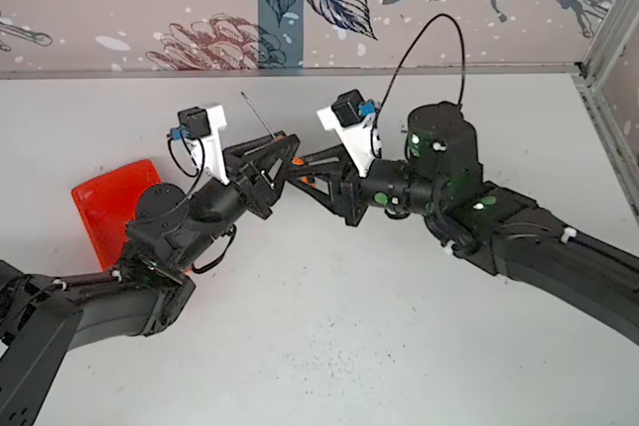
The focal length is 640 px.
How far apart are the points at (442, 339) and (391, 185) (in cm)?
31.4
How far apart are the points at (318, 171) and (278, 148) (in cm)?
5.5
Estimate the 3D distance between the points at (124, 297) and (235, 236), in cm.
19.4
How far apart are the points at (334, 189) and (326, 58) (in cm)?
55.1
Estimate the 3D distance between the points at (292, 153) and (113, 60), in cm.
60.1
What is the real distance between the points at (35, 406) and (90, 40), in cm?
83.9
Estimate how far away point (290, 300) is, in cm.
94.8
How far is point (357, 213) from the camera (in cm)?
73.6
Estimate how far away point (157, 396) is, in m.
0.862
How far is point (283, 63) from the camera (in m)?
1.266
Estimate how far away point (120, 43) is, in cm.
122.5
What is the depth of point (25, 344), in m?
0.477
